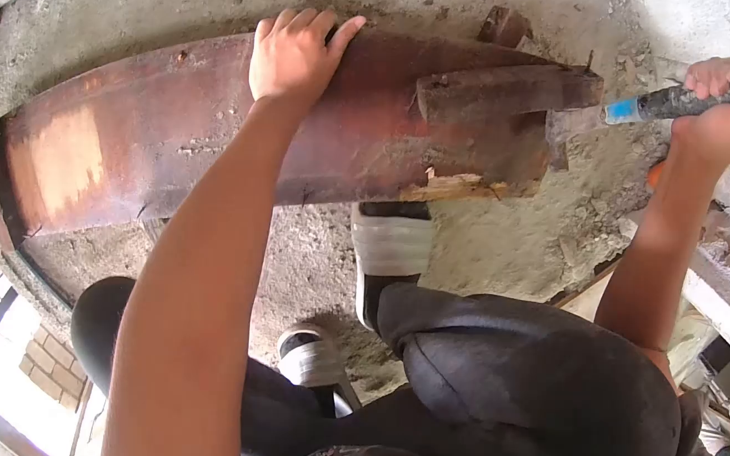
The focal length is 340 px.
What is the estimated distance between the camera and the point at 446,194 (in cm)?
47.8

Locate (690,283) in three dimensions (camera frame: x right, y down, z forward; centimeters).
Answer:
(55.8, 8.2, 38.2)

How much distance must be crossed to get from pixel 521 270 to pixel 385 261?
28.9 centimetres

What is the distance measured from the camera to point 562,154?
376 millimetres

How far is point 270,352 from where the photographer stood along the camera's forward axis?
2.102 feet

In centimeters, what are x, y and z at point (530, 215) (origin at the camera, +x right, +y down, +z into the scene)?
(29.2, -2.7, 55.6)

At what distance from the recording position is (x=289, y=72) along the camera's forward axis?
1.025ft

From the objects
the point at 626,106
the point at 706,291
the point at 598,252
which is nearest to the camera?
the point at 626,106

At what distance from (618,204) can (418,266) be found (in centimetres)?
44.2

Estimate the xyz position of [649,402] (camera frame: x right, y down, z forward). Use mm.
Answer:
(151, 92, 117)

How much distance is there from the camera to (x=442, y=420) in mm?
222

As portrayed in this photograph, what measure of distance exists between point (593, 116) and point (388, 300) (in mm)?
349

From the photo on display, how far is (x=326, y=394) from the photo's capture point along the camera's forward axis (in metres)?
0.579

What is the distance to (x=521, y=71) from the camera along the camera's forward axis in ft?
1.073

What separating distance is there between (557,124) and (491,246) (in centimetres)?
27.1

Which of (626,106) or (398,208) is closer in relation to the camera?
(626,106)

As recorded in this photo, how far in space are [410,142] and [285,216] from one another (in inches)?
8.66

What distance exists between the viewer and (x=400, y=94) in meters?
0.380

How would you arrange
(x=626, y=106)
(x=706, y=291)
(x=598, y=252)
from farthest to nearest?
(x=598, y=252) → (x=706, y=291) → (x=626, y=106)

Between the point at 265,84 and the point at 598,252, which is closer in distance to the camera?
the point at 265,84

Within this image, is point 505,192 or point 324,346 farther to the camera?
point 324,346

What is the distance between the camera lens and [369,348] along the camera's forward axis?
66.0cm

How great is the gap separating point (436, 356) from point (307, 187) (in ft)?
0.869
